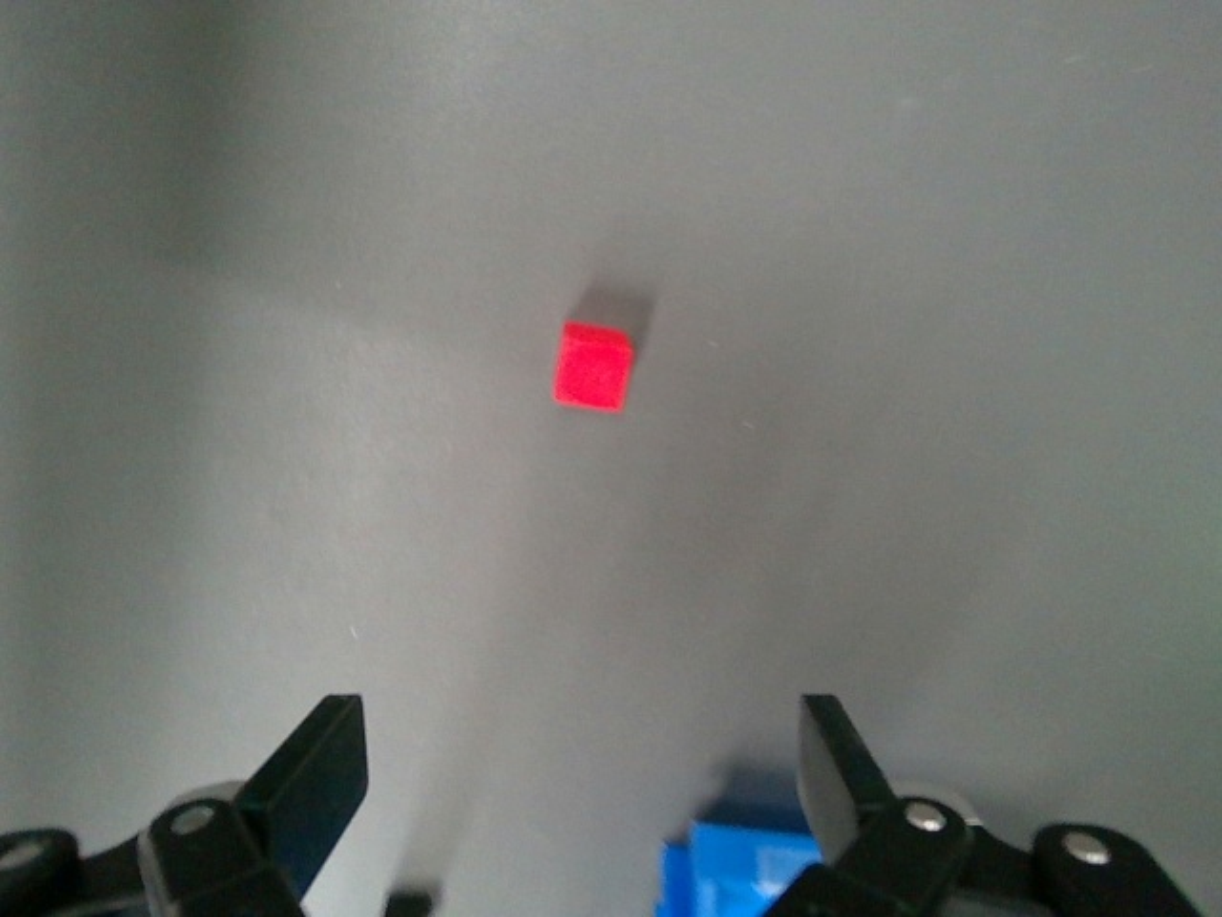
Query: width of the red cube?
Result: 37 mm
